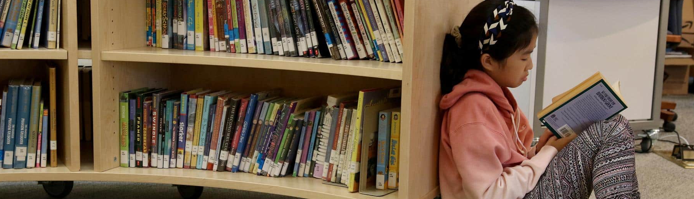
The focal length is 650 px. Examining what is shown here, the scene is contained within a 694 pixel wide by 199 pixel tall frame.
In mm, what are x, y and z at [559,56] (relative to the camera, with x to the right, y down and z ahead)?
(830, -169, 2527)

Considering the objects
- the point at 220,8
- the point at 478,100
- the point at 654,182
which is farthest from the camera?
the point at 654,182

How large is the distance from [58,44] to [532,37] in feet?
3.44

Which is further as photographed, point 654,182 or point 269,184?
point 654,182

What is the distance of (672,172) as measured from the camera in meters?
2.37

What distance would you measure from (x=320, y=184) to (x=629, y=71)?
180 centimetres

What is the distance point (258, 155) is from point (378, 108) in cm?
34

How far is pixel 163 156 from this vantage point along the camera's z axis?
157 centimetres

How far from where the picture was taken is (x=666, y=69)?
168 inches

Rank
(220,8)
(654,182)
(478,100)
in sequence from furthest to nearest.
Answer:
1. (654,182)
2. (220,8)
3. (478,100)

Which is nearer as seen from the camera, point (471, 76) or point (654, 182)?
point (471, 76)

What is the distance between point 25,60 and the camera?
1.77 meters

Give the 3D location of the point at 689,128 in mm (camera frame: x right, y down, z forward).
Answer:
(1696, 144, 3198)

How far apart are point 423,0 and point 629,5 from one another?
5.71 ft

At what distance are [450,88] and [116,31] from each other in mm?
779

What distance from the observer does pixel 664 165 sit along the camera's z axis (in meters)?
2.47

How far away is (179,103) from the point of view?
5.12ft

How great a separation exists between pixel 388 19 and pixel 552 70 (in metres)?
1.43

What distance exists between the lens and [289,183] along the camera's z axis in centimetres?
142

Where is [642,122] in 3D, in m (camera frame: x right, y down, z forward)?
(1.24, 0.10, 2.72)

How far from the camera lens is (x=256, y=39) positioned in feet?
4.82

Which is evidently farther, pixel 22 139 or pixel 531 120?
pixel 531 120

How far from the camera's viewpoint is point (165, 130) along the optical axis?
5.15ft
